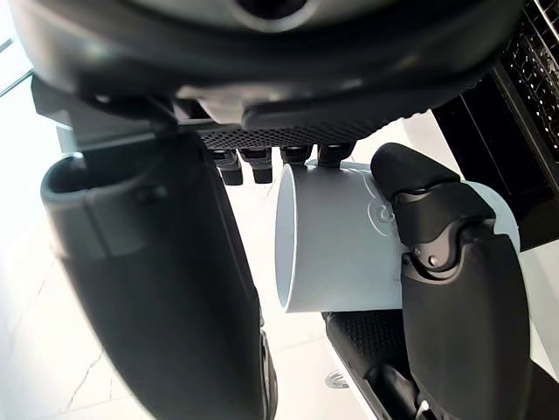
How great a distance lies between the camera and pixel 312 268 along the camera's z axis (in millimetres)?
108

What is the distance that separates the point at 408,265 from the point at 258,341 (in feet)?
0.204

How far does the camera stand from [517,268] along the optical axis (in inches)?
2.86

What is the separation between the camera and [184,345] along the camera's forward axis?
0.055 m

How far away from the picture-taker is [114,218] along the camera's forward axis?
0.044 m

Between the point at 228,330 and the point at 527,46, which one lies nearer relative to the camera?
the point at 228,330

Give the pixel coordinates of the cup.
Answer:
(336,241)

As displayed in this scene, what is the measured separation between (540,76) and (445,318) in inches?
18.71

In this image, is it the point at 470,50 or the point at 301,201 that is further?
the point at 301,201

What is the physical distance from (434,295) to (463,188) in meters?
0.037

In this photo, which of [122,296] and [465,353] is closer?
[122,296]

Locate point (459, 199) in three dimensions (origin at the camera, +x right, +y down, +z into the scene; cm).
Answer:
(5.7, -0.5, 8.6)

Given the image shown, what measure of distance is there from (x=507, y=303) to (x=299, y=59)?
0.270ft

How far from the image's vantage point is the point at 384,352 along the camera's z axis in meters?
0.128

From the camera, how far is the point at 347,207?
0.110 m

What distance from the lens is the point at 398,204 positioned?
0.336ft

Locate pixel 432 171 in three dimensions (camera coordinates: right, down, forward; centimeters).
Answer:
(5.4, -1.6, 9.7)

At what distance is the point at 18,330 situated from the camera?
0.716m
